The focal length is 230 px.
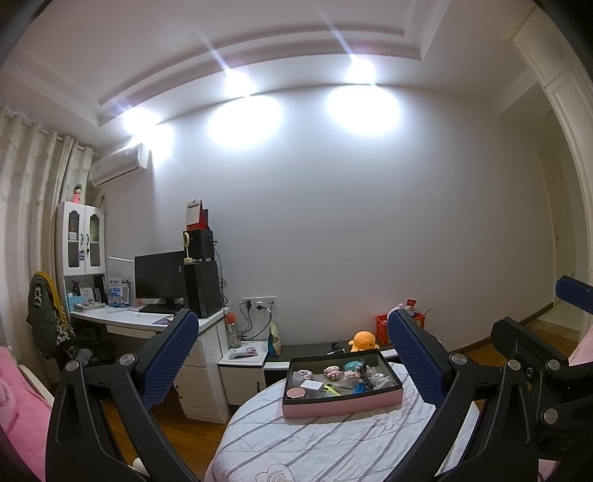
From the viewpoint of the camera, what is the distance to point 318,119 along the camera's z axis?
1692mm

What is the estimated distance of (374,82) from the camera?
1646mm

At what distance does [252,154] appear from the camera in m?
1.72

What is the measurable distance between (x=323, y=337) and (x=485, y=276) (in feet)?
5.18

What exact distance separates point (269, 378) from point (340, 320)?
66.8 centimetres

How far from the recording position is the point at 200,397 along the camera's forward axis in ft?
3.65

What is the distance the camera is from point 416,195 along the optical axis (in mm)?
1595

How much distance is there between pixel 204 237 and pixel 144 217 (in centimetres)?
83.5

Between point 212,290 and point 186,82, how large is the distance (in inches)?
66.34

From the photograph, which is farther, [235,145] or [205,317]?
[235,145]

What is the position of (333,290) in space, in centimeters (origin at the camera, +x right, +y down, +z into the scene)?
(31.1, 33.9, 160.8)

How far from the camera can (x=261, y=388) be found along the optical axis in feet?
4.01

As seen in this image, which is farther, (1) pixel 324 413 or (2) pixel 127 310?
(2) pixel 127 310

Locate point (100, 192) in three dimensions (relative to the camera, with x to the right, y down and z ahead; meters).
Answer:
(-2.158, -0.581, 1.867)

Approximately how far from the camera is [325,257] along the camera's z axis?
1.63 metres

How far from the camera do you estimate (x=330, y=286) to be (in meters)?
1.61

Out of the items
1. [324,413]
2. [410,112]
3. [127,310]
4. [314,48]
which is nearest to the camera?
[324,413]
